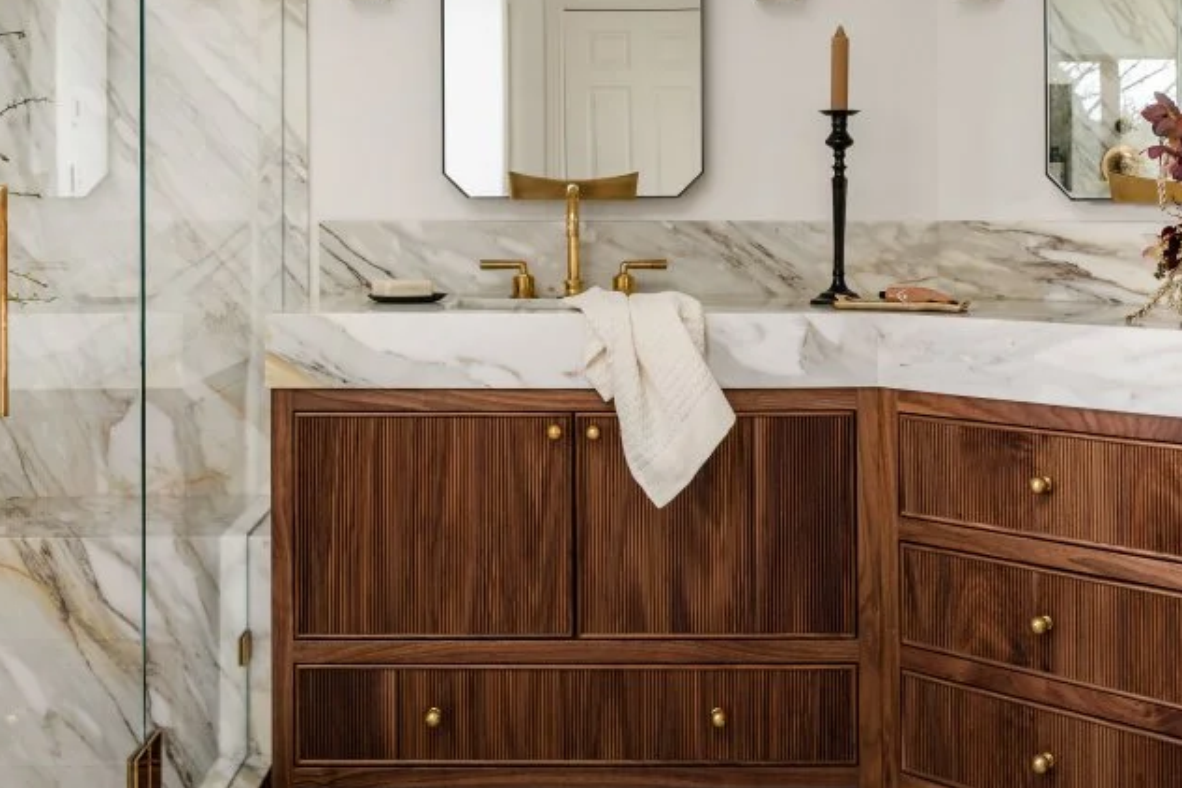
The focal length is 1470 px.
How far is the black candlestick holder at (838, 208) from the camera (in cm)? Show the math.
Edge pixels: (847, 108), (833, 309)
Real size ≈ 39.1 cm
Size in the image = √((847 - 833)² + (309 - 108)²) = 201 px
Depth = focal length · real size / size in the image = 1470 · 39.1 / 201 = 286.0 cm
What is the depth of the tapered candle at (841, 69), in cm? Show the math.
Edge pixels: (840, 27), (839, 111)
Real size ≈ 16.0 cm
Size in the image = √((840 - 839)² + (111 - 27)²) = 84 px
Depth = focal length · real size / size in the image = 1470 · 16.0 / 84 = 280.0 cm
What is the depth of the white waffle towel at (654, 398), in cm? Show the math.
Edge pixels: (594, 287), (661, 509)
Real size ≈ 39.6 cm
Size in the image = √((661 - 594)² + (509 - 287)²) = 232 px
Depth = focal length · real size / size in the image = 1470 · 39.6 / 232 = 250.9 cm
